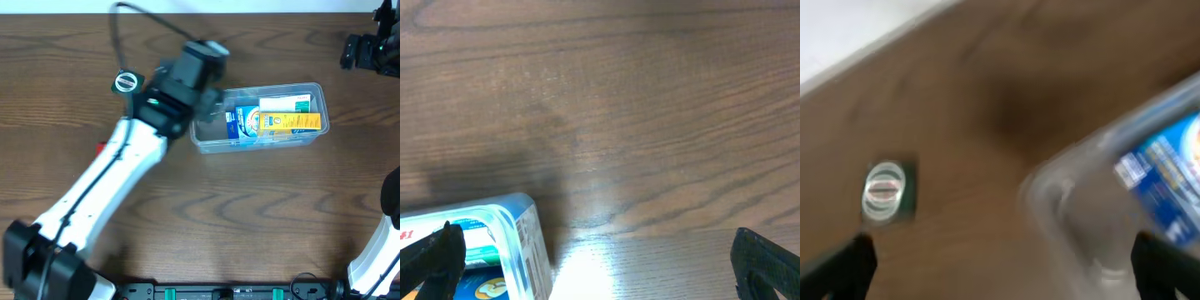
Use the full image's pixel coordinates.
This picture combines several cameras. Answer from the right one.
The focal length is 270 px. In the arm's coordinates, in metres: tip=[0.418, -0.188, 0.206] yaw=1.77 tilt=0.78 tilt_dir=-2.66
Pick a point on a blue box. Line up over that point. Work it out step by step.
Blue box: at (1179, 187)
Going straight down, the gripper lands at: (1046, 236)
Gap right in the image ≈ 0.124 m
Gap up in the image ≈ 0.044 m
Image right, in the arm's axes = (cos(yaw), sin(yaw)) = (cos(1.77), sin(1.77)) = (-0.198, 0.980)
Image up, in the arm's axes = (-sin(yaw), cos(yaw)) = (-0.980, -0.198)
Move = gap right × image right + gap up × image up = 0.124 × (-0.198, 0.980) + 0.044 × (-0.980, -0.198) = (-0.068, 0.113) m
New position = tip + move = (0.418, -0.188) + (-0.068, 0.113) = (0.350, -0.075) m
Distance to move = √((-0.068)² + 0.113²) = 0.132 m
Lined up to begin with (within 0.02 m)? 0.132 ≥ 0.02, so no
